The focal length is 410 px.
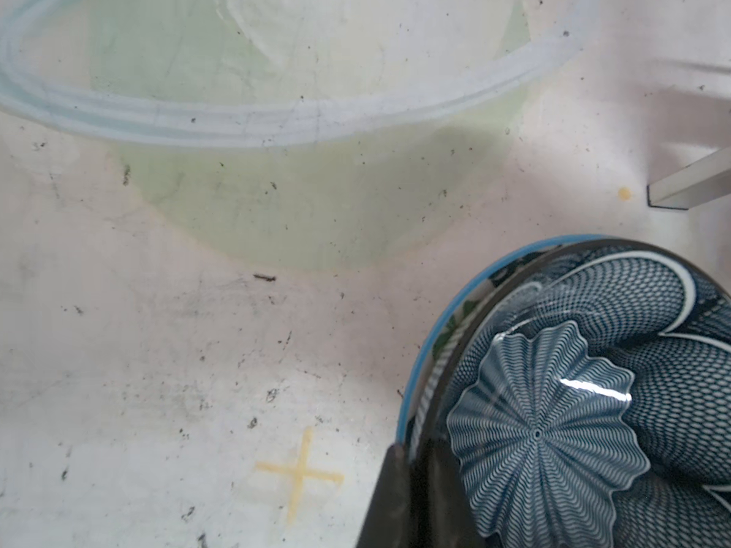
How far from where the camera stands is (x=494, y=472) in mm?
136

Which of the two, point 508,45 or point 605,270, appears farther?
point 508,45

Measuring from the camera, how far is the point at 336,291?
17.6 centimetres

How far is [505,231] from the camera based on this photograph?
17.5 cm

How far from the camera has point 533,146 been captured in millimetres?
178

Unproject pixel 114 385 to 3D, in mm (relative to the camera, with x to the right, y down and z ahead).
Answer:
(-94, 39, 176)

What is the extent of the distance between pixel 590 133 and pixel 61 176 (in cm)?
22.9

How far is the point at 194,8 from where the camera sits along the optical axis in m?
0.188

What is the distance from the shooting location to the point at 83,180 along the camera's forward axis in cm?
18.3

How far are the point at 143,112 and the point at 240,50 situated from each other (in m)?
0.048

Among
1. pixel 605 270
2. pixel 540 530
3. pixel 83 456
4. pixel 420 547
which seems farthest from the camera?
pixel 83 456

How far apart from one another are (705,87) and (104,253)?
0.926 feet

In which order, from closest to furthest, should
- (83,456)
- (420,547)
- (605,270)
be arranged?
(420,547) < (605,270) < (83,456)

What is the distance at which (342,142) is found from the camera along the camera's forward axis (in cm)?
18.1

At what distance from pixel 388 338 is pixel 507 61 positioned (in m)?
0.132

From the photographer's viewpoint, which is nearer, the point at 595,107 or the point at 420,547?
the point at 420,547

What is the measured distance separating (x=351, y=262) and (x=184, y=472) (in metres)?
0.096

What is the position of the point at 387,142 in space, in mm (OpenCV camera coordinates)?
(10, -55, 180)

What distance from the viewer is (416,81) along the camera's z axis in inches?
7.18

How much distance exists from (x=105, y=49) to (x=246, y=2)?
6.3 cm

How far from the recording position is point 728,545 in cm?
11.6

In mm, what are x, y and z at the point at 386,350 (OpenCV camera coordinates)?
(10, 29, 173)

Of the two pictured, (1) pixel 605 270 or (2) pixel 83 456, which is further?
(2) pixel 83 456
